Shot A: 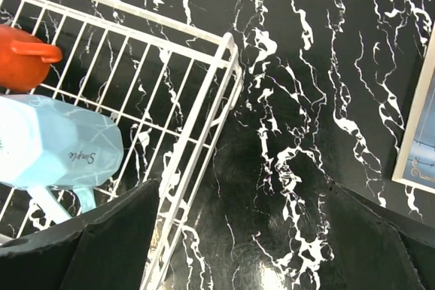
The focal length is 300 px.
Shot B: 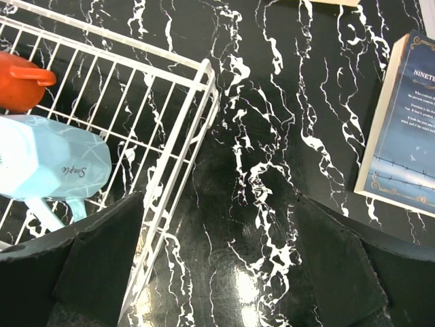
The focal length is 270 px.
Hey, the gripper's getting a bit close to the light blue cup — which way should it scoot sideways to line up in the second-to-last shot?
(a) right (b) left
b
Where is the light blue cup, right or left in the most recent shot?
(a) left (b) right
a
